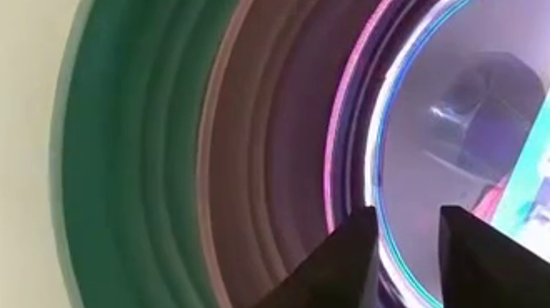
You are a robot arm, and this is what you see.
Does the point at (299, 277) or the point at (84, 129) sit farther from the camera?
the point at (84, 129)
What's the as-the-crow-flies distance from the point at (299, 277) to the point at (537, 280) (cm)? A rough figure will do. Say it as you would aloud.
three centimetres
the depth at the point at (95, 134) (cm)? A rough figure will do. Say it as you would aloud.
sixteen centimetres
What's the distance to the point at (529, 275) from the camera position (cm)? A rough figure will do. Say it as you would aloud.
seven centimetres
Taking depth into account, what's the distance between the point at (529, 275) and the point at (95, 134) (cm)? A rough figure will do. Say it as you would aloud.
twelve centimetres
